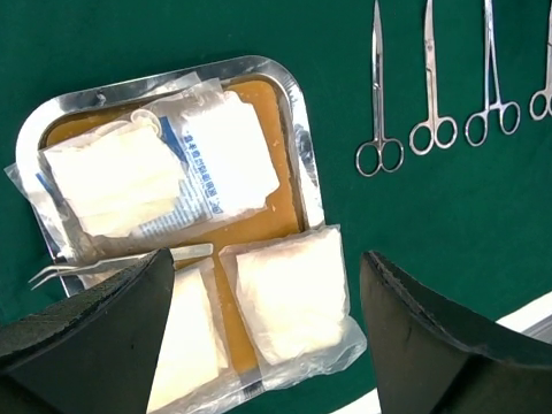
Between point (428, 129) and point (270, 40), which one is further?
point (428, 129)

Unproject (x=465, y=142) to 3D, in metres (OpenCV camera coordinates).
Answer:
(0.175, -0.060, 0.414)

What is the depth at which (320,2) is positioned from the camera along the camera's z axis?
1.069 feet

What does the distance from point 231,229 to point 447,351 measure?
0.883 feet

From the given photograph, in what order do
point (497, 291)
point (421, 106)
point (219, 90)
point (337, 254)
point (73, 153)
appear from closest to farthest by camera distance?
1. point (73, 153)
2. point (219, 90)
3. point (337, 254)
4. point (421, 106)
5. point (497, 291)

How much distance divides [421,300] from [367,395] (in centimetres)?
38.6

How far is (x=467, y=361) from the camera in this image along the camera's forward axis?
0.209 feet

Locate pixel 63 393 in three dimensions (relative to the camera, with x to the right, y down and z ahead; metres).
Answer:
(-0.036, 0.032, 0.077)

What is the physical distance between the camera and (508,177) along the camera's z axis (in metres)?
0.450

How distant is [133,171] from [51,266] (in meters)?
0.078

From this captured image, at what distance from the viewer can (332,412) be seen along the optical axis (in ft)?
1.396

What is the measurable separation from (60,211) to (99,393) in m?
0.206

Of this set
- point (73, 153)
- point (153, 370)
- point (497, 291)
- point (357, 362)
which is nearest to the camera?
point (153, 370)

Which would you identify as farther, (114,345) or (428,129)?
(428,129)

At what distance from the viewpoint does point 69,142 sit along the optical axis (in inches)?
10.23

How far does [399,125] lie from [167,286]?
29.1 centimetres

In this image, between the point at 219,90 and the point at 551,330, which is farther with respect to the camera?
the point at 551,330

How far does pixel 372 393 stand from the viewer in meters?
0.446

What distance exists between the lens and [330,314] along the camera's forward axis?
1.152ft

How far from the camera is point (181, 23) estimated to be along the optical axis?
11.38 inches

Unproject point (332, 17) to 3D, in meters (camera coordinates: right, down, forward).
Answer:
(0.042, -0.140, 0.332)

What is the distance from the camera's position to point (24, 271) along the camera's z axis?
28.1cm

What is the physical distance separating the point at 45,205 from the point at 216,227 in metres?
0.110
